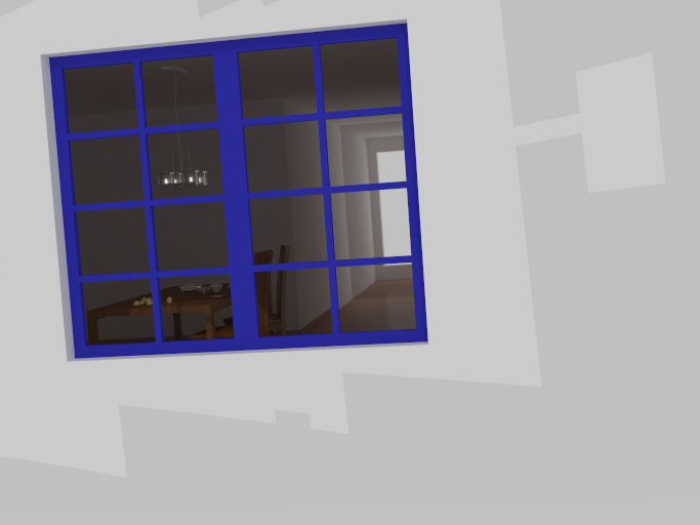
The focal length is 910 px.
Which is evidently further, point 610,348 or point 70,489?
point 70,489

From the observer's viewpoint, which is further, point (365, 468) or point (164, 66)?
point (164, 66)

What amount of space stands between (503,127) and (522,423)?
1299 millimetres

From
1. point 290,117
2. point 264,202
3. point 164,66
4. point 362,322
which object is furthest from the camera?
point 362,322

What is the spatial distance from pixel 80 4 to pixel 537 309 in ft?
8.13

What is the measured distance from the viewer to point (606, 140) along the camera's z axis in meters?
3.86

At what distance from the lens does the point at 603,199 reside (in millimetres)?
3877

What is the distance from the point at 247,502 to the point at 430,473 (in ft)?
2.83

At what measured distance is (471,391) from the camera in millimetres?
4018

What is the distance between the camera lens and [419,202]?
3996 mm

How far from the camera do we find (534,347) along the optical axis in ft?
13.0

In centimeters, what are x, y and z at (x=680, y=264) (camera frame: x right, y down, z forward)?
(140, 1, 385)

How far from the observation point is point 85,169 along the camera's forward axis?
968cm

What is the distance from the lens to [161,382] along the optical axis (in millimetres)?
4230

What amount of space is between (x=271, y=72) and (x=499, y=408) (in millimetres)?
4382

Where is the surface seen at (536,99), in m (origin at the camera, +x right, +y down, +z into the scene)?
(0.80, -0.70, 3.89)

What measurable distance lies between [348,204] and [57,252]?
924 centimetres

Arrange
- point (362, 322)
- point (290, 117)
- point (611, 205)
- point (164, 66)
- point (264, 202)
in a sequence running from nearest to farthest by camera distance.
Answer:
1. point (611, 205)
2. point (290, 117)
3. point (164, 66)
4. point (264, 202)
5. point (362, 322)

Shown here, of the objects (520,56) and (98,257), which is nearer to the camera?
(520,56)

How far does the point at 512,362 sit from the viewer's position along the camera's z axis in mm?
3983

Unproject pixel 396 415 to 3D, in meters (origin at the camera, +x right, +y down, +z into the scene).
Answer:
(0.21, 0.69, 4.08)

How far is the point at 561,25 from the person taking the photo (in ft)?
12.6

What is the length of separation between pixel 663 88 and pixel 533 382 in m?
1.37
